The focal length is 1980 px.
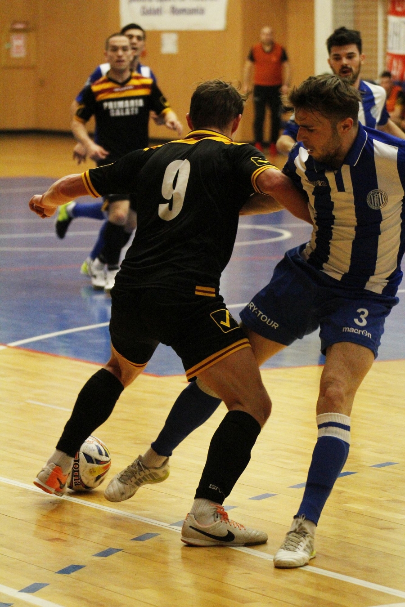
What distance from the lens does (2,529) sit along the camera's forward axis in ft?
23.5

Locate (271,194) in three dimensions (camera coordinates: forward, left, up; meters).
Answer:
(6.91, -0.24, 0.38)

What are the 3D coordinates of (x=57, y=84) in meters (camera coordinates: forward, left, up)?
(48.41, 3.54, 5.35)

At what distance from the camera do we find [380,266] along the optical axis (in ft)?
23.5

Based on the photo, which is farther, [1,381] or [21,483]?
[1,381]

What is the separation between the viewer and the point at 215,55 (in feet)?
131

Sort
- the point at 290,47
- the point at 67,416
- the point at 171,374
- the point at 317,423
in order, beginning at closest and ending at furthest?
the point at 317,423, the point at 67,416, the point at 171,374, the point at 290,47

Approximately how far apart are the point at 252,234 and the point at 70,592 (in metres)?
17.1

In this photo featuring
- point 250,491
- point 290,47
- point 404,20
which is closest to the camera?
point 250,491

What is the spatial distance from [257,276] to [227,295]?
1598mm

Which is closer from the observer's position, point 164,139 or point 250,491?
point 250,491

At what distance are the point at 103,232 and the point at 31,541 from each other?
1048 cm

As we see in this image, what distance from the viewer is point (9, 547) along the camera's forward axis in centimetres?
680

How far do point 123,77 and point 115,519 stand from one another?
1021cm

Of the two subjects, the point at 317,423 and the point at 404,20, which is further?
the point at 404,20

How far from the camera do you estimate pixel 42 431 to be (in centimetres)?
959

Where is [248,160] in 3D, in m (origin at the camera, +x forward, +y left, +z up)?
(6.91, -0.16, 0.50)

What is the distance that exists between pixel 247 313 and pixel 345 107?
45.9 inches

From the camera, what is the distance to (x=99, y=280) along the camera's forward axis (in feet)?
56.1

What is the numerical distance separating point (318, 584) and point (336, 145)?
1.57 metres

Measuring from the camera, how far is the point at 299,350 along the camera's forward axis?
13.1 meters

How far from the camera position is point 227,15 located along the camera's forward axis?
3884 centimetres

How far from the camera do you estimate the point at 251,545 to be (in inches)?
273
